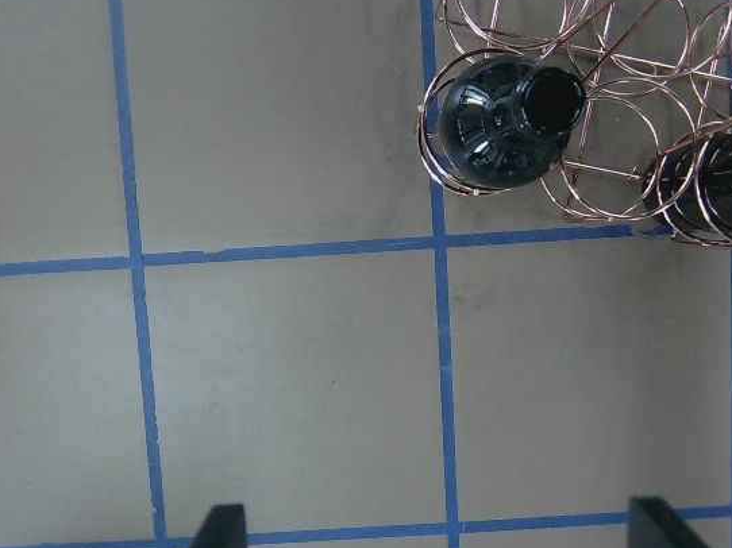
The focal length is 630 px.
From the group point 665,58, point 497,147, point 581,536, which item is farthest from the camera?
point 581,536

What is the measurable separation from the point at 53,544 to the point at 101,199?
0.30 metres

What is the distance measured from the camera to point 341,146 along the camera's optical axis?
1.652 feet

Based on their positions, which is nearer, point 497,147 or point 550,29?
point 497,147

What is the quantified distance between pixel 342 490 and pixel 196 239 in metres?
0.24

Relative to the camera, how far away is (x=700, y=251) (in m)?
0.50

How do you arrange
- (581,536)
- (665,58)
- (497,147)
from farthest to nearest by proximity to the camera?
(581,536) → (665,58) → (497,147)

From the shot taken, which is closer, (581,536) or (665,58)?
(665,58)

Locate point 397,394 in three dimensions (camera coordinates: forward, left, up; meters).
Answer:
(0.517, -0.026, -0.100)

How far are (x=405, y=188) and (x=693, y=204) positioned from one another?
0.21 m

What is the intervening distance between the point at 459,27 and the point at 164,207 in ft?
0.90

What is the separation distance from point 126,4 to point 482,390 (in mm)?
419

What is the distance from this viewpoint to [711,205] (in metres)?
0.38

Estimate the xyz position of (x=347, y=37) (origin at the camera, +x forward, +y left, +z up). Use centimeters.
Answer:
(49.7, 1.4, 18.6)

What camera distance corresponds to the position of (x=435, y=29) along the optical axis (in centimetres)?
49.4

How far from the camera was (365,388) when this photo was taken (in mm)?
518

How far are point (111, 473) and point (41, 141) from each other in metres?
0.28

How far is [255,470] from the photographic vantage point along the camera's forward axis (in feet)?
1.73

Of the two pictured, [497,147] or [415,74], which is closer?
[497,147]

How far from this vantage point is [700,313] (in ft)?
1.65

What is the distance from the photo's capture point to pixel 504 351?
20.11 inches

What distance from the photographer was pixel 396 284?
0.51 meters

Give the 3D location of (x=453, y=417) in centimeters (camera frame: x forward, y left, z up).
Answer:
(51.7, -7.2, -11.9)
